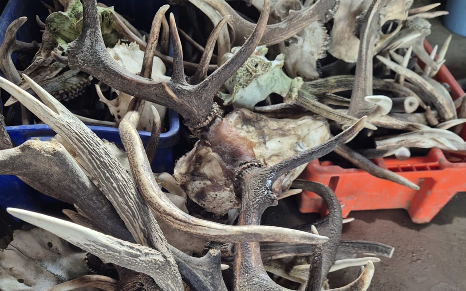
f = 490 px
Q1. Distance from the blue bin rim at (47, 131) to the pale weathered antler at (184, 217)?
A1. 36.9 cm

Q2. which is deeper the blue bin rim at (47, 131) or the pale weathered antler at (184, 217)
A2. the blue bin rim

